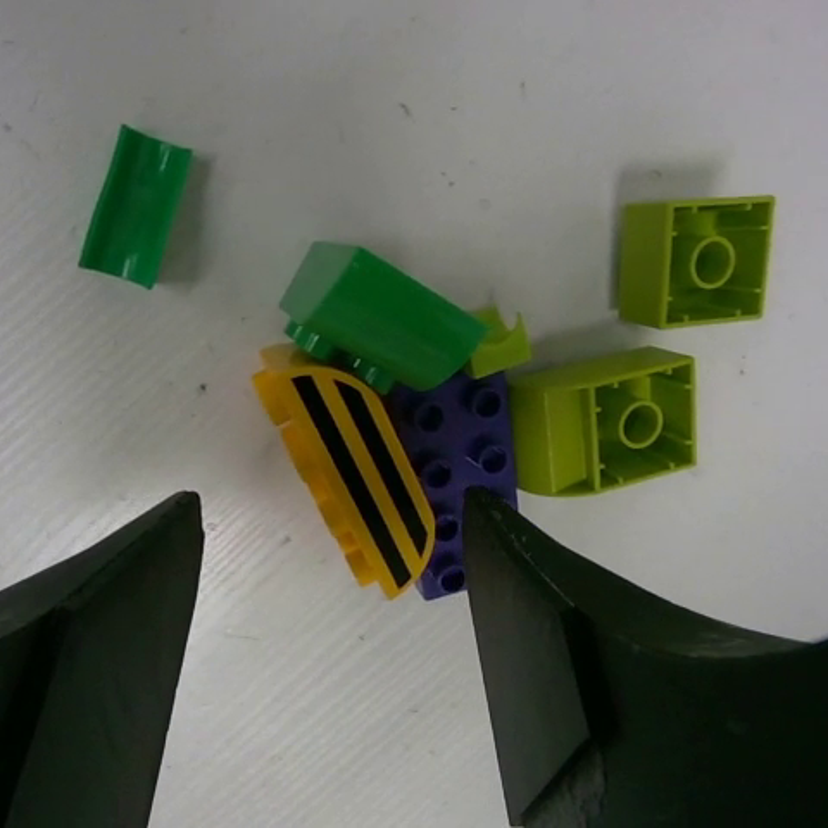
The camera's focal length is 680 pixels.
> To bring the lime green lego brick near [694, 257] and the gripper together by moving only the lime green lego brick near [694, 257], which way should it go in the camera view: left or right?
left
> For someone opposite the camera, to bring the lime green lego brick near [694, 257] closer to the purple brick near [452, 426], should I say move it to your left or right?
right
